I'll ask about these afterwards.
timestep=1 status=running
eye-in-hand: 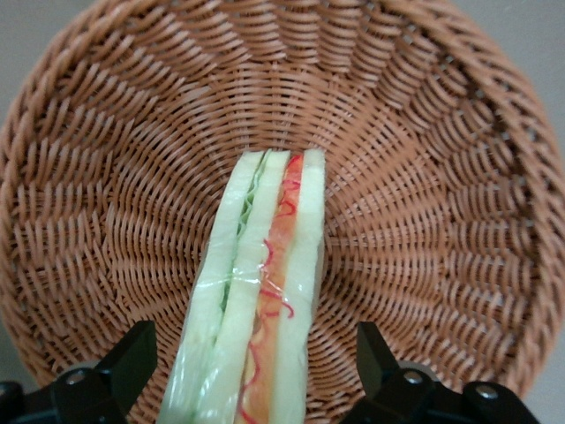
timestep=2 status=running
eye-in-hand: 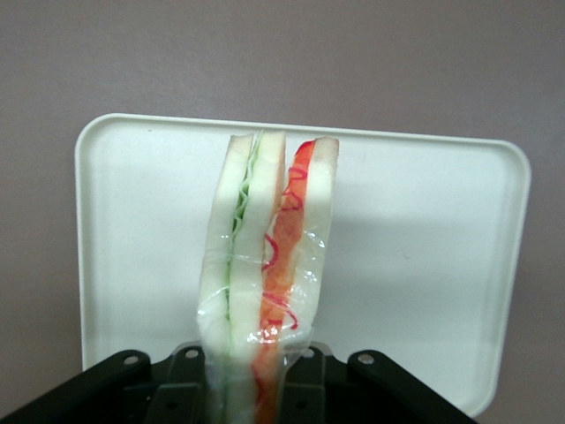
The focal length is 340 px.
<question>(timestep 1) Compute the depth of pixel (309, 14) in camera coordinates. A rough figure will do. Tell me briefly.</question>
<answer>7 inches from the camera.</answer>
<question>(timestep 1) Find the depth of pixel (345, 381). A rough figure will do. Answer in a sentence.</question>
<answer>It's 9 inches away.</answer>
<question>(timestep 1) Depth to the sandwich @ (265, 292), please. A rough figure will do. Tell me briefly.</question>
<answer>5 inches from the camera.</answer>
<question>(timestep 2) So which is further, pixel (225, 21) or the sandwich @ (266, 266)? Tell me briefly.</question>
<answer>Probably pixel (225, 21).</answer>
